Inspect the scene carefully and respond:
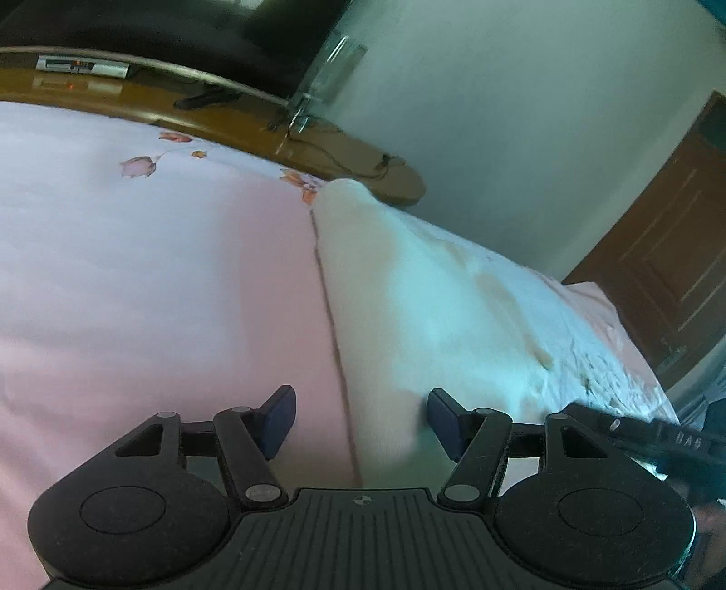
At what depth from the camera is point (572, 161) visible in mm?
1184

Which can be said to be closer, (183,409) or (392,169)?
(183,409)

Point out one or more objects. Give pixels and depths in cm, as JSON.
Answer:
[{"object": "pink floral bedsheet", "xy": [136, 272], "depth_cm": 14.9}, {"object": "wooden TV bench", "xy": [254, 123], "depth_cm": 63.4}, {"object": "white garment", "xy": [409, 291], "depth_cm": 19.9}]

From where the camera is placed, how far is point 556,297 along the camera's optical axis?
647 millimetres

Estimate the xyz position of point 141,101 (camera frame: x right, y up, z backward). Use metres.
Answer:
(-0.431, 0.412, -0.455)

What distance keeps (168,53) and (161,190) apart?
0.589 metres

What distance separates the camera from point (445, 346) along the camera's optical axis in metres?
0.184

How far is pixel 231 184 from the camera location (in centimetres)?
25.3

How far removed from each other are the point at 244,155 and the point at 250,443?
31.2 centimetres

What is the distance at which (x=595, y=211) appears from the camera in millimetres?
1426

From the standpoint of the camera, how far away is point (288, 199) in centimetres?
28.7

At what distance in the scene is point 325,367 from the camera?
18.3 cm

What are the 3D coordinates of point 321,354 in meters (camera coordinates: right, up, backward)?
(-0.023, -0.023, -0.189)

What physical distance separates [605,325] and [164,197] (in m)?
0.910

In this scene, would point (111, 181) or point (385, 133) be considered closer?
point (111, 181)

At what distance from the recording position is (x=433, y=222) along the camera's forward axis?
1.314m

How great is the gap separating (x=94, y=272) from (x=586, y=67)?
5.145ft

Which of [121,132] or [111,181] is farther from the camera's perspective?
[121,132]
